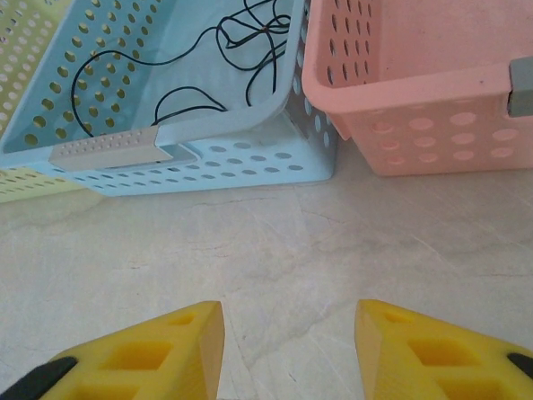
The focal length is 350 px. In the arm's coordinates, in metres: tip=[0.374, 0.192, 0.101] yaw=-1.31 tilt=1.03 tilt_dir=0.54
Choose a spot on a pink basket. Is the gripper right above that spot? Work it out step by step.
Pink basket: at (411, 48)
Spot straight below the gripper: (367, 345)
Offset right in the picture ≈ 0.050 m
Offset up in the picture ≈ 0.163 m
Picture right, in the arm's axes = (cos(yaw), sin(yaw)) = (cos(-1.31), sin(-1.31)) = (0.258, -0.966)
Picture up, in the arm's axes = (-sin(yaw), cos(yaw)) = (0.966, 0.258)
Move = offset right × picture right + offset up × picture up = 0.050 × (0.258, -0.966) + 0.163 × (0.966, 0.258) = (0.170, -0.006) m
New position = tip + move = (0.374, 0.192) + (0.170, -0.006) = (0.544, 0.186) m
Length of the move = √(0.170² + (-0.006)²) = 0.170 m
Lined up (within 0.02 m)? 0.170 ≥ 0.02, so no
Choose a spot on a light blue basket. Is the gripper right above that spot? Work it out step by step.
Light blue basket: at (150, 13)
Spot straight below the gripper: (367, 345)
Offset right in the picture ≈ -0.167 m
Offset up in the picture ≈ 0.297 m
Picture right, in the arm's axes = (cos(yaw), sin(yaw)) = (cos(-1.31), sin(-1.31)) = (0.258, -0.966)
Picture up, in the arm's axes = (-sin(yaw), cos(yaw)) = (0.966, 0.258)
Move = offset right × picture right + offset up × picture up = -0.167 × (0.258, -0.966) + 0.297 × (0.966, 0.258) = (0.244, 0.238) m
New position = tip + move = (0.374, 0.192) + (0.244, 0.238) = (0.618, 0.430) m
Length of the move = √(0.244² + 0.238²) = 0.341 m
Lined up (within 0.02 m)? 0.341 ≥ 0.02, so no
